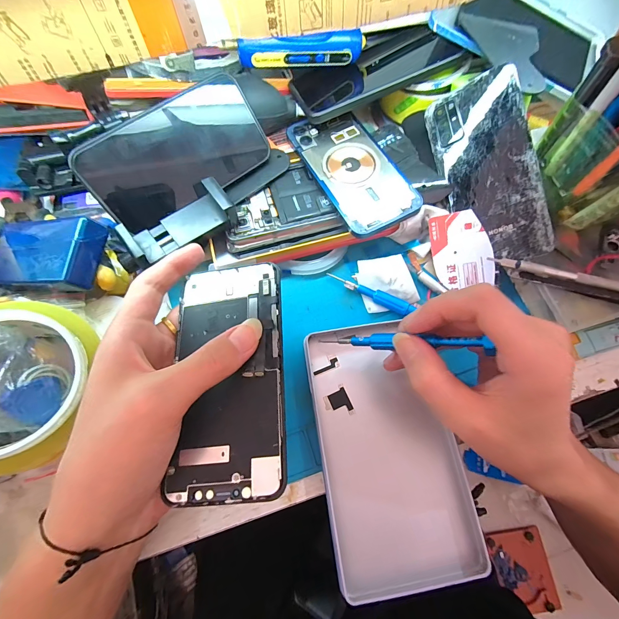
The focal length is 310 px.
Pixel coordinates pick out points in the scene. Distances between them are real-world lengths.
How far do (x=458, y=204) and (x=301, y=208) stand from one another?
139 millimetres

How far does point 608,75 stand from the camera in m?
0.197

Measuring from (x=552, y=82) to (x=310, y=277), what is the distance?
29.5 centimetres

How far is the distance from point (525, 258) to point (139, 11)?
299 millimetres

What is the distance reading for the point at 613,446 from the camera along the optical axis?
932 millimetres

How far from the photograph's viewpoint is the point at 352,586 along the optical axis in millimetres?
199

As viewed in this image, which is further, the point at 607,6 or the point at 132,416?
the point at 607,6

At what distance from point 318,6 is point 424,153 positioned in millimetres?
162

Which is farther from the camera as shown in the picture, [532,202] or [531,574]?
[531,574]

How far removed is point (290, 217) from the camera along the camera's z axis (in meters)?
0.278

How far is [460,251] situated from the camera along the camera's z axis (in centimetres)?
27.2

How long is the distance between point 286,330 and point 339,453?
0.105m

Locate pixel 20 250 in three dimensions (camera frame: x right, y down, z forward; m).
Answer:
(-0.229, -0.047, 0.256)

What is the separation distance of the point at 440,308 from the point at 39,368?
25.2 centimetres

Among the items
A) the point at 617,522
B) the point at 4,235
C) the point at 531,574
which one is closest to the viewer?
the point at 617,522

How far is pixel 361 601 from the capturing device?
0.636ft

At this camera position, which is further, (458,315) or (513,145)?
(513,145)

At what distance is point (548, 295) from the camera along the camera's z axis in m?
0.249

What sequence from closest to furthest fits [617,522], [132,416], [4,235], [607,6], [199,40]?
[132,416], [199,40], [617,522], [4,235], [607,6]

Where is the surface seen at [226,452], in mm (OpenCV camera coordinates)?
(-46, 79, 172)

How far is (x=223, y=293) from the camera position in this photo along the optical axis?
21.3cm

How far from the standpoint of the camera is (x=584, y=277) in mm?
245

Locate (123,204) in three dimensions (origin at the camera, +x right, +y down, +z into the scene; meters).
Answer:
(-0.143, -0.081, 0.247)
